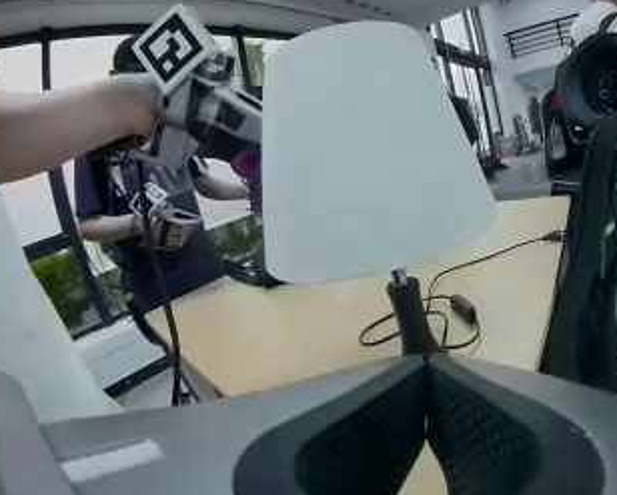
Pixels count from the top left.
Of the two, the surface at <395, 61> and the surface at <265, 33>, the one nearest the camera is the surface at <395, 61>.
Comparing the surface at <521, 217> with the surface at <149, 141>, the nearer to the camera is the surface at <149, 141>.
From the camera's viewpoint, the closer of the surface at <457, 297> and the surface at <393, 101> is the surface at <393, 101>.
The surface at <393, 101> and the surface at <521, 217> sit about 0.743 m from each other.
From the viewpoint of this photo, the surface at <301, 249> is 0.205 m away.
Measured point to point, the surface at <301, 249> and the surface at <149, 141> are 0.237 m apart.
